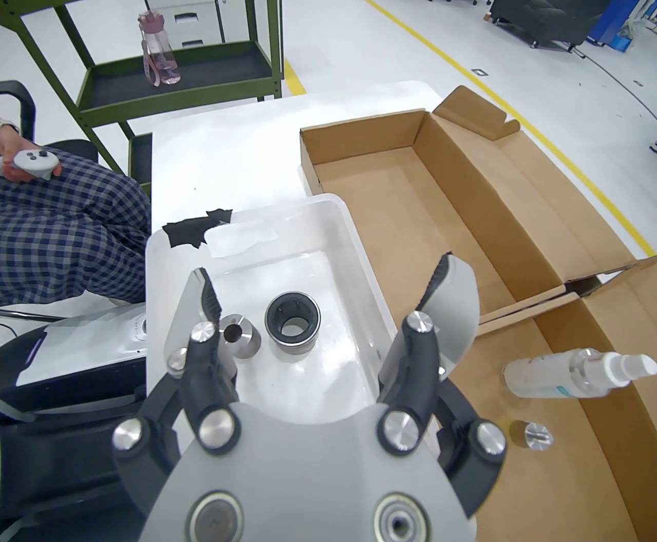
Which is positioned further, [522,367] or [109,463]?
[109,463]

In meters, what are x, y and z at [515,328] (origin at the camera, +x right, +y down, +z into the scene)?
(0.242, 0.084, 0.286)

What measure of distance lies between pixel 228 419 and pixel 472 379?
29.6 centimetres

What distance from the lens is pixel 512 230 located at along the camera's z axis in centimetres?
28.9

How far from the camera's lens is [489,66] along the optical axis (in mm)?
1998

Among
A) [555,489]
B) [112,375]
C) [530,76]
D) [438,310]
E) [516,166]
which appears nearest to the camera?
[438,310]

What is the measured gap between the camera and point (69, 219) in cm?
45.0

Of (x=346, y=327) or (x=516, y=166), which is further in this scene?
(x=516, y=166)

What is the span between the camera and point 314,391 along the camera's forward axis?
261mm

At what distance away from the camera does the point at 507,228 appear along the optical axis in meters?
0.294

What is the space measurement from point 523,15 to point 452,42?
1.107m

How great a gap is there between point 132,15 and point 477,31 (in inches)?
143.92

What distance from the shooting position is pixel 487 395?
0.831 feet

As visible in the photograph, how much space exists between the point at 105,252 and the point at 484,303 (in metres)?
0.639

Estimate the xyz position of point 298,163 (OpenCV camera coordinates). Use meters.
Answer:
(-0.033, -0.163, 0.418)

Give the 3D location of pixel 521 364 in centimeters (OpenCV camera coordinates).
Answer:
(21.2, 10.9, 24.0)

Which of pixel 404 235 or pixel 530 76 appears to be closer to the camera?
pixel 404 235

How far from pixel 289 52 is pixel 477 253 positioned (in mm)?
2322

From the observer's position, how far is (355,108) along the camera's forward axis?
1.610 feet

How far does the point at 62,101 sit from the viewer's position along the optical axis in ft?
2.032

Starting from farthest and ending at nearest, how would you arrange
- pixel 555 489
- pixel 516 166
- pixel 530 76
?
pixel 530 76 → pixel 516 166 → pixel 555 489

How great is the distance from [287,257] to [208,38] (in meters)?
1.676

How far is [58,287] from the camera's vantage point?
418 millimetres
